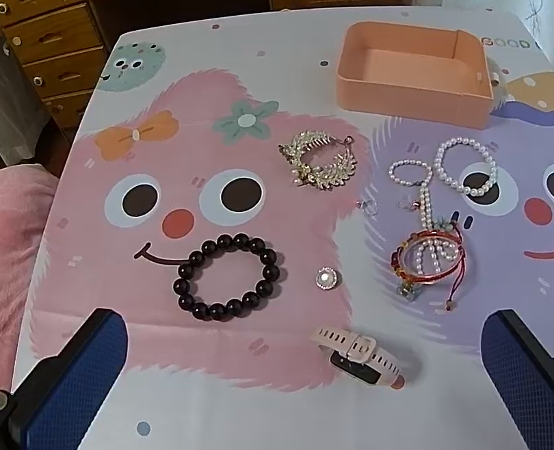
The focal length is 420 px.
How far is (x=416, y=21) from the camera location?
0.556 meters

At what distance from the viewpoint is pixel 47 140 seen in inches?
55.78

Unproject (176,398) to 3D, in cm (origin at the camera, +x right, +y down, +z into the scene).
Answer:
(-8.5, 14.7, 32.9)

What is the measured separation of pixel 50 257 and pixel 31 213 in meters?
0.296

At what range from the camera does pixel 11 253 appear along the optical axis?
0.610m

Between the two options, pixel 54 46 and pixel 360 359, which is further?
pixel 54 46

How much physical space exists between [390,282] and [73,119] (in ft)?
4.392

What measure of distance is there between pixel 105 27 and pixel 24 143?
0.559 metres

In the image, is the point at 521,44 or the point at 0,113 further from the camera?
the point at 0,113

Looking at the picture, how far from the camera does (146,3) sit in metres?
1.188

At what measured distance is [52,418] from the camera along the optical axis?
0.243 ft

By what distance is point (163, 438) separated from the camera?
1.022 ft

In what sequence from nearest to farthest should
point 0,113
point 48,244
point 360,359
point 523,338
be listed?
point 523,338, point 360,359, point 48,244, point 0,113

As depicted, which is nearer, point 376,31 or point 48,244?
point 48,244

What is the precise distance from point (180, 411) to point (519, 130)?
46.6 cm

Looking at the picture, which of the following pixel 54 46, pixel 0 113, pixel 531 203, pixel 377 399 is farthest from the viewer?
pixel 0 113

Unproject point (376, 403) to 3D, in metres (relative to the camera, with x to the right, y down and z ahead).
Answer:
(0.077, 0.144, 0.308)

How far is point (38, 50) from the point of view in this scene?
3.512ft

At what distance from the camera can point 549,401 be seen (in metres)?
0.071

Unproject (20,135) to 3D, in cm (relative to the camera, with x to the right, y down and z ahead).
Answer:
(-91.8, -29.8, 127.1)

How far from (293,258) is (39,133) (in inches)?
54.57

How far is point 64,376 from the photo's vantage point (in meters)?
0.081

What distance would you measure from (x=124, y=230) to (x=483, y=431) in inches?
15.30
